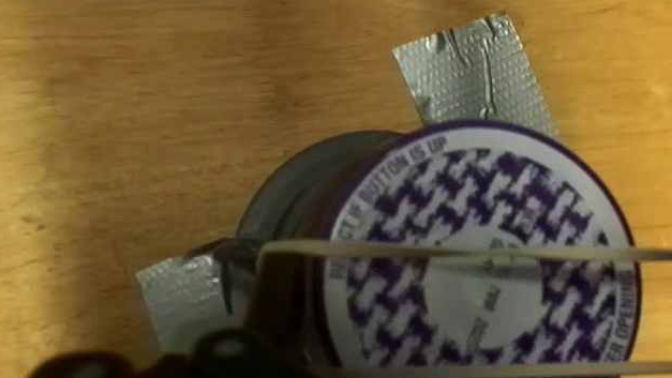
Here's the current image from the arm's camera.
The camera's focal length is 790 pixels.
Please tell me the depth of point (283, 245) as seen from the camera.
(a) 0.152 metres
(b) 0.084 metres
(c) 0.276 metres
a
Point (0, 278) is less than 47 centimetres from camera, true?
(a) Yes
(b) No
a
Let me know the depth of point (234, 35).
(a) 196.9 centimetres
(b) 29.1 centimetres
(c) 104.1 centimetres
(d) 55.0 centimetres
b
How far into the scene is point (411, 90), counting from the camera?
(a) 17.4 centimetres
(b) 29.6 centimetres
b
